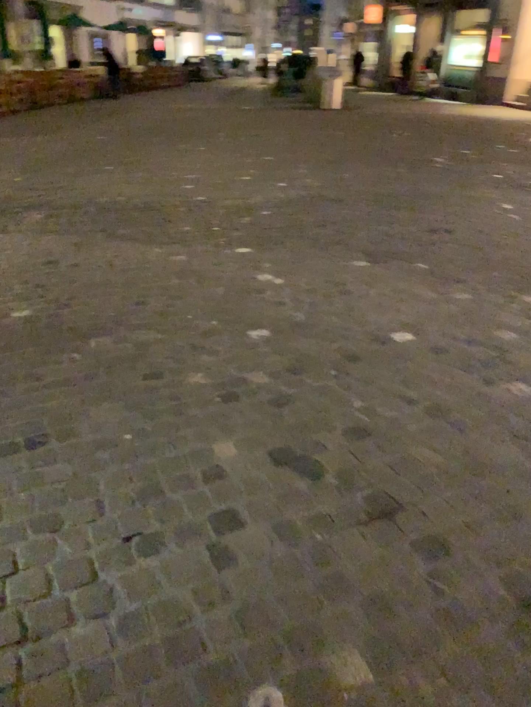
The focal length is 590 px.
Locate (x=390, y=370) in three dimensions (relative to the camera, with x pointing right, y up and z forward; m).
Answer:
(0.55, -0.11, 2.55)

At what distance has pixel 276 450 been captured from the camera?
2.04 metres

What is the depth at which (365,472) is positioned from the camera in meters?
1.94

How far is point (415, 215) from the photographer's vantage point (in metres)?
4.80

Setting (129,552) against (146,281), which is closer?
(129,552)

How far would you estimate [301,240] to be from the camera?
425 cm

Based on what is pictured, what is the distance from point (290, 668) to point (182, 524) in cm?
53

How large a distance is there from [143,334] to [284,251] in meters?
1.49

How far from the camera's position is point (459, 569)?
5.17 ft

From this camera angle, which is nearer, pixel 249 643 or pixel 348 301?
pixel 249 643

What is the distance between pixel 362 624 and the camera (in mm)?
1412

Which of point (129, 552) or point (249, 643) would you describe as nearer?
point (249, 643)

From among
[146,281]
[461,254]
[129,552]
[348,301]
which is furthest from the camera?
[461,254]

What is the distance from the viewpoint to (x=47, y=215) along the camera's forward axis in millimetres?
4848

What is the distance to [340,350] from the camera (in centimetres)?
271

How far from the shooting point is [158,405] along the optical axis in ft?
7.50

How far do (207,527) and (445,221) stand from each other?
3.69m

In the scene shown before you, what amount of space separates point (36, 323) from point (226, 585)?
197 centimetres

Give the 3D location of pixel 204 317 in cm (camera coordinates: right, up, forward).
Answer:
(-31, 15, 305)

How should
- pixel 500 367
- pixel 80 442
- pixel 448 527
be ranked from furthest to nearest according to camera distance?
1. pixel 500 367
2. pixel 80 442
3. pixel 448 527

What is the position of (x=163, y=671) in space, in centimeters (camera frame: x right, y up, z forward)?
(-22, -72, 130)

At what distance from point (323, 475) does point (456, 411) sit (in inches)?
26.4

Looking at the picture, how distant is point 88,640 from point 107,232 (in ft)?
11.6
